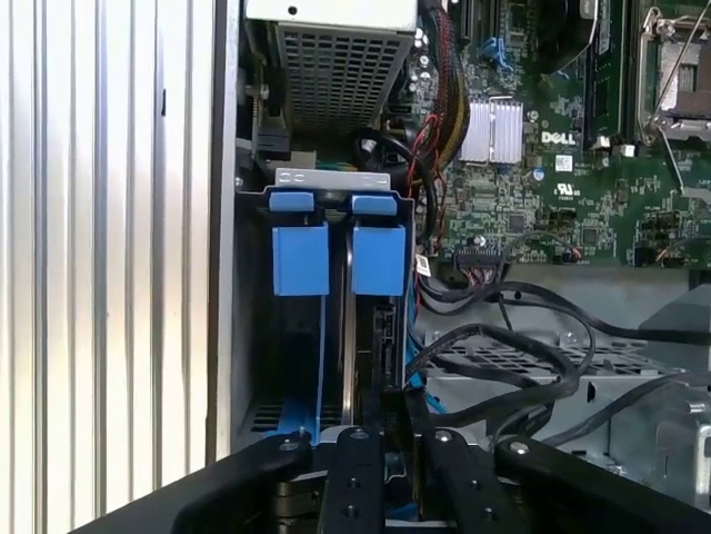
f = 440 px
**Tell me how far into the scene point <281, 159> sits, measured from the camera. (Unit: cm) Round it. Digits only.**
19

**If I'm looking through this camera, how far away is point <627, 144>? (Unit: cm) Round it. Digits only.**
31

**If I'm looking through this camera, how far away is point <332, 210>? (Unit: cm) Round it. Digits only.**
18

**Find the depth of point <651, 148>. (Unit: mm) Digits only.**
332

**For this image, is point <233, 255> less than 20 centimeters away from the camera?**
Yes.

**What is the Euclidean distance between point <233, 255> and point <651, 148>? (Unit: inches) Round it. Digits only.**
13

